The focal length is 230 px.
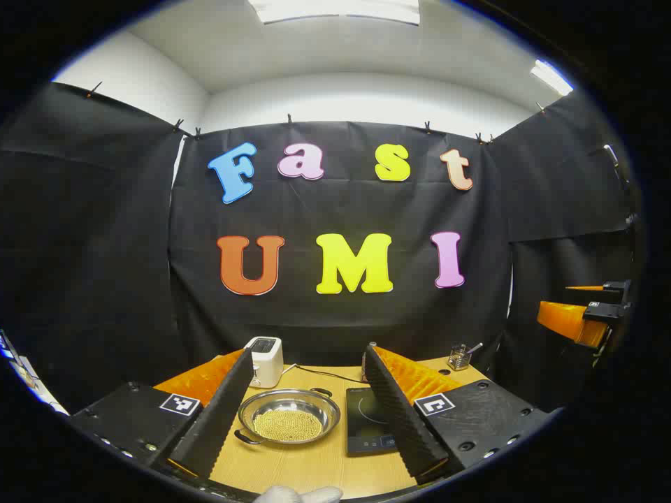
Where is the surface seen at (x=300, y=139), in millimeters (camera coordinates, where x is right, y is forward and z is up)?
(-166, 1001, 651)

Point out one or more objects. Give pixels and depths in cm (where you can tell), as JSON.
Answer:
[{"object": "black induction cooktop", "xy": [367, 423]}, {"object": "white toaster", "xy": [265, 360], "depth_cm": 59.3}, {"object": "steel pot", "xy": [288, 417], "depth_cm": 44.7}, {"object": "pen cup", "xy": [460, 358], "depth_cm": 66.6}, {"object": "wooden table", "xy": [303, 464]}]

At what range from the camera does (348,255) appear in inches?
38.27

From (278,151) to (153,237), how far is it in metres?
0.752

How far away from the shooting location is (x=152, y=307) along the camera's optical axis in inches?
26.60

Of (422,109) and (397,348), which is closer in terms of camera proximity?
(397,348)

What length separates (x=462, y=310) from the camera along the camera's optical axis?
0.952m

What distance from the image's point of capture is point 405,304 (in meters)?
0.974

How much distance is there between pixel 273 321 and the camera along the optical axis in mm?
899

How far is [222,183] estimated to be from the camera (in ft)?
3.041

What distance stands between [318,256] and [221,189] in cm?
58.6

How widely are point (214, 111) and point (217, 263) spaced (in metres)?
1.196

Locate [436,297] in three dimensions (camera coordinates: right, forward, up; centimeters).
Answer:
(49.1, 98.3, -25.0)

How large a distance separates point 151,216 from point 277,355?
0.851m

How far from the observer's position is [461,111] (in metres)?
1.133

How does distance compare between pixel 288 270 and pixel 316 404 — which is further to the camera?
pixel 288 270

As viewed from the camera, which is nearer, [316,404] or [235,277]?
[316,404]

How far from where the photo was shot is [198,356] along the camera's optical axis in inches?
32.14
